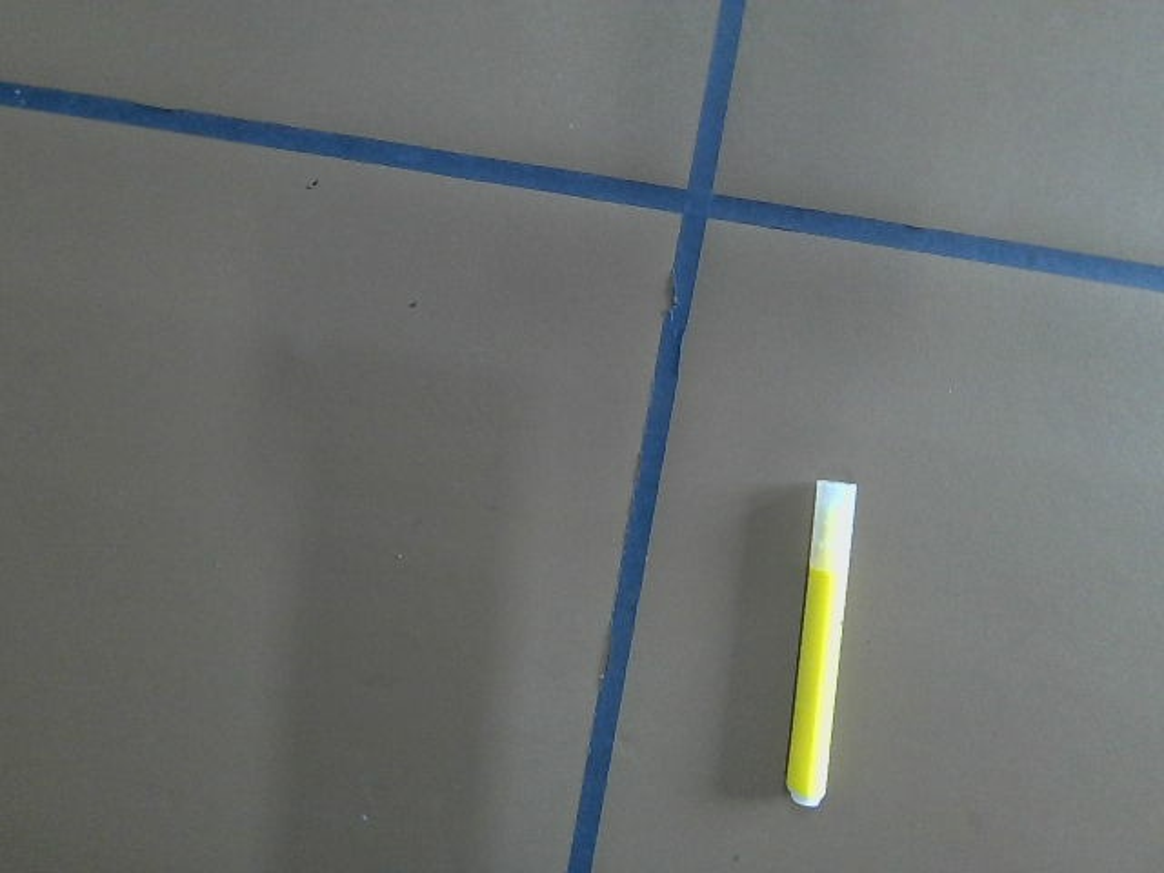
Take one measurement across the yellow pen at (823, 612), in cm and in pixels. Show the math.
True span ≈ 13.4 cm
Edge pixels: (804, 804), (837, 482)
Span in pixels = √((837 − 804)² + (804 − 482)²) = 324 px
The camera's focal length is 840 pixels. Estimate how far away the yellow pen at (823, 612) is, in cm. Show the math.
Depth = focal length × true span ÷ span in pixels = 840 × 13.4 ÷ 324 = 34.7 cm
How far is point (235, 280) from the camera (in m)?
0.355
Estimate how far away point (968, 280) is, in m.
0.345
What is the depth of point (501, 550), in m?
0.355
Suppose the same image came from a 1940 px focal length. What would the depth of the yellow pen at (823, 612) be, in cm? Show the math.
Depth = focal length × true span ÷ span in pixels = 1940 × 13.4 ÷ 324 = 80.2 cm
